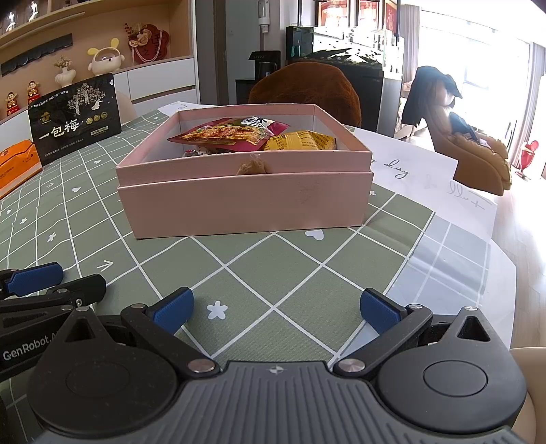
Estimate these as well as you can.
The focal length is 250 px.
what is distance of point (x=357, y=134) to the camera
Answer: It's about 0.376 metres away.
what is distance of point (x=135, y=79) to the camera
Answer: It's about 1.040 metres away.
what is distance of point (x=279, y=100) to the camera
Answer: It's about 0.985 metres away.
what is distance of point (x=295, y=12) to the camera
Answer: It's about 1.808 metres away.
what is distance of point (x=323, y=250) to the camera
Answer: It's about 0.192 metres away.
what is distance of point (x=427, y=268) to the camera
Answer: It's about 0.175 metres away.
